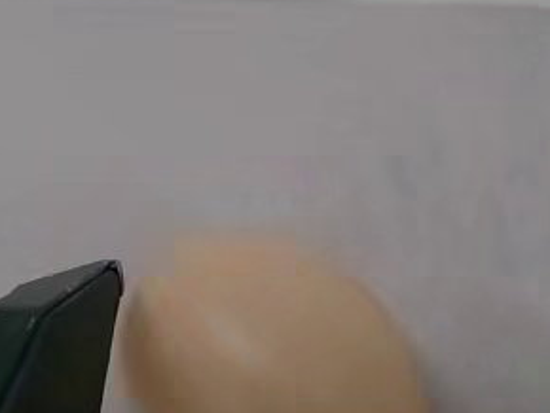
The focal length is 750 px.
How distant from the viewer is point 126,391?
11.0 centimetres

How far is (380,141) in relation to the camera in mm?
173

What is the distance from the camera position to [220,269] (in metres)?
0.104

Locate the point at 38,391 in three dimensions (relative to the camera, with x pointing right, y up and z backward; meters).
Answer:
(-0.022, -0.018, -0.071)

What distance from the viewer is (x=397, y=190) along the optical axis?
0.163 meters

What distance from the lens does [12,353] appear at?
0.070m

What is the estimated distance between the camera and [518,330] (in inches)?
5.27

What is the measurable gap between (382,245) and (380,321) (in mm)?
46

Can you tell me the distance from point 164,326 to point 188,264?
11 mm

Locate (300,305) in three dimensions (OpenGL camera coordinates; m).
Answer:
(0.003, -0.013, -0.100)

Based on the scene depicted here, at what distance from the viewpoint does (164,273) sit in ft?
0.358

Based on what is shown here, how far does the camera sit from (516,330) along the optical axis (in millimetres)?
134

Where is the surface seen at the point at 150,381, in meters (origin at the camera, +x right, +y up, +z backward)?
(-0.016, -0.023, -0.099)

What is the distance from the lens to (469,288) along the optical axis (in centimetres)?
14.3
